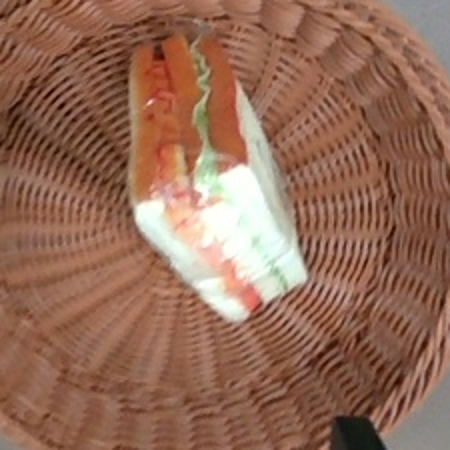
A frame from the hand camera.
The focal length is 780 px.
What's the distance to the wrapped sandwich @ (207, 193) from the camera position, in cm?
29.2
